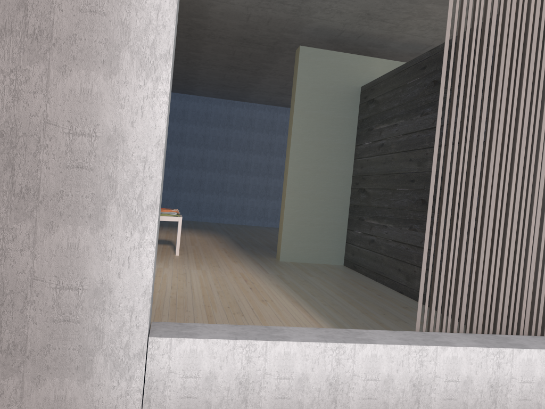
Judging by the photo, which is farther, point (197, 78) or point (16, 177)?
point (197, 78)

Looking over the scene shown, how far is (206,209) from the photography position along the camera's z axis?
416 inches

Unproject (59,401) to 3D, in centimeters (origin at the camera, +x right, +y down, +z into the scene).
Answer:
(-70, 64, 154)

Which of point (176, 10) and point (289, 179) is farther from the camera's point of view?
point (289, 179)

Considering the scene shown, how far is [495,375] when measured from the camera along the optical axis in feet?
6.11

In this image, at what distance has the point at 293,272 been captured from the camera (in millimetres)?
4785

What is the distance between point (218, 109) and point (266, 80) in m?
2.43

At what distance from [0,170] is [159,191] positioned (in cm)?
49

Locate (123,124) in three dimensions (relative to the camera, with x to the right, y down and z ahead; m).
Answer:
(-0.49, -0.26, 1.54)

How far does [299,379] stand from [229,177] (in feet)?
29.8

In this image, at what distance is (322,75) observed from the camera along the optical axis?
5534 mm

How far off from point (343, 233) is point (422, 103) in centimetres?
202

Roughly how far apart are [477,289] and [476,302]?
0.06 metres

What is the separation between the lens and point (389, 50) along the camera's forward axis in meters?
6.11

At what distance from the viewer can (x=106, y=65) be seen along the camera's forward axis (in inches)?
60.1

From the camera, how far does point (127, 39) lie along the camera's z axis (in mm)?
1534

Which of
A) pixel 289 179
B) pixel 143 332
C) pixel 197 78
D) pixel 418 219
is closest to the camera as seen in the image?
pixel 143 332

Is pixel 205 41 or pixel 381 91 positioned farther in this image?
pixel 205 41

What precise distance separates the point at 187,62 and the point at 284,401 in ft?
22.3

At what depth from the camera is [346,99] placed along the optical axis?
560cm

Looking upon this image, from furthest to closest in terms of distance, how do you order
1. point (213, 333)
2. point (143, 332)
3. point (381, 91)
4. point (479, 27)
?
point (381, 91) → point (479, 27) → point (213, 333) → point (143, 332)

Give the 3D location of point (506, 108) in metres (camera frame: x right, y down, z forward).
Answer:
(1.04, -0.43, 2.09)

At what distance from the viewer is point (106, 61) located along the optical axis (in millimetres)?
1525
